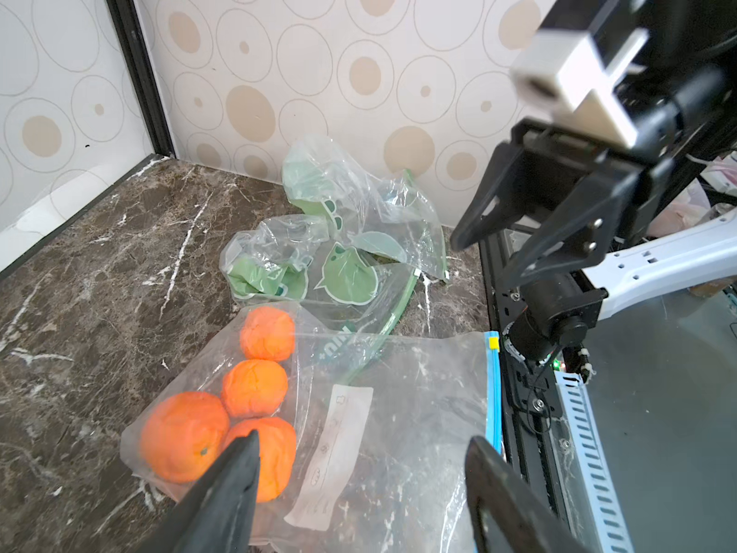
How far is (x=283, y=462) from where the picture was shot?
0.990ft

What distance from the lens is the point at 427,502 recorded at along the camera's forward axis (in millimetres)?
342

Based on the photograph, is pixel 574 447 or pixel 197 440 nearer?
pixel 197 440

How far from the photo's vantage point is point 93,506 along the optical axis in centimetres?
28.7

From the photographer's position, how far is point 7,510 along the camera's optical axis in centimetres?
27.4

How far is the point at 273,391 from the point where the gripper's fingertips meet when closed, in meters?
0.275

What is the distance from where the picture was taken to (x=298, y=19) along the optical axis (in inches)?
20.31

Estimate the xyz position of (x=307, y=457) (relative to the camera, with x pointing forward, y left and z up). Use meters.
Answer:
(0.343, 0.069, -0.188)

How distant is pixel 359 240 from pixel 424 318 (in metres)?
0.158

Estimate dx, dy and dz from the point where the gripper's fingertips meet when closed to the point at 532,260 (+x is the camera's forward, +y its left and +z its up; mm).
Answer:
(109, -109, 60)

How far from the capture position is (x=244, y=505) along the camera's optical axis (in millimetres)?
85

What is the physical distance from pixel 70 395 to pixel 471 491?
17.77 inches

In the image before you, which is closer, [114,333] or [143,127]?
[114,333]

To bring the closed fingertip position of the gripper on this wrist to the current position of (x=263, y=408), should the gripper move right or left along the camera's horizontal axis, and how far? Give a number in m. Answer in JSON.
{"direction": "left", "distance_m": 0.111}

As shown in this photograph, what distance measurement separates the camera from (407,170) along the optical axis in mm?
671

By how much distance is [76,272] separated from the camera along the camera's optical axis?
1.443 ft

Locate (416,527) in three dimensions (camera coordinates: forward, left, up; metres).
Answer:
(0.326, -0.050, -0.246)

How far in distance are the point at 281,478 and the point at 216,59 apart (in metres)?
0.663

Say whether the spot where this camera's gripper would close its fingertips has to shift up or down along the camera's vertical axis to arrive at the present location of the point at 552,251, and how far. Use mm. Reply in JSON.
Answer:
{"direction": "up", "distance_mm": 67}

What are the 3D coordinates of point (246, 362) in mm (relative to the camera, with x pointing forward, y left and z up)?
(350, 141, -92)

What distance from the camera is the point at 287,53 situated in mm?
553

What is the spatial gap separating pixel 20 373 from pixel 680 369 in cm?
93.3

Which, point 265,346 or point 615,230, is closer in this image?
point 615,230

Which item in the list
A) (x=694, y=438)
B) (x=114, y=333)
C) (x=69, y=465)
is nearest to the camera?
(x=69, y=465)

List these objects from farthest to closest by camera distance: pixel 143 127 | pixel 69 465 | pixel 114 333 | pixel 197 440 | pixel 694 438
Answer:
pixel 143 127 → pixel 694 438 → pixel 114 333 → pixel 69 465 → pixel 197 440

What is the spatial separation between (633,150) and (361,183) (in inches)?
13.07

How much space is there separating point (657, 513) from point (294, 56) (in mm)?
815
